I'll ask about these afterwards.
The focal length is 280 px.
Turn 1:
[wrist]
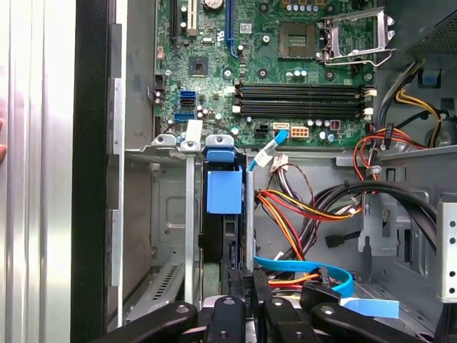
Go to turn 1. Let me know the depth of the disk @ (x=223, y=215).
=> 17.8 centimetres
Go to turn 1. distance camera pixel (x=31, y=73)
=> 33.2 centimetres
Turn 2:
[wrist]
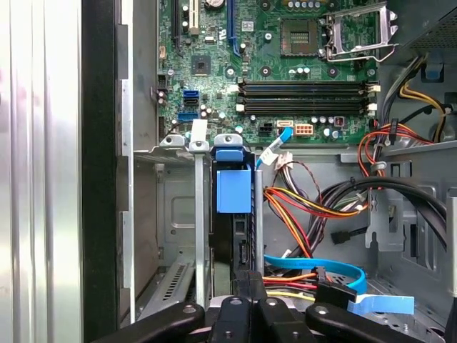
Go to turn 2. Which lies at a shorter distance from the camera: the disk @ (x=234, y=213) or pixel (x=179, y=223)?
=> the disk @ (x=234, y=213)
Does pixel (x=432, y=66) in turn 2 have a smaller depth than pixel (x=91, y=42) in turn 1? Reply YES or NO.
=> NO
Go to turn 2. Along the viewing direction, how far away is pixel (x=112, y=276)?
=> 15.7 centimetres
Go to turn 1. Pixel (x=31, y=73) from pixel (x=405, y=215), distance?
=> 46.8 centimetres
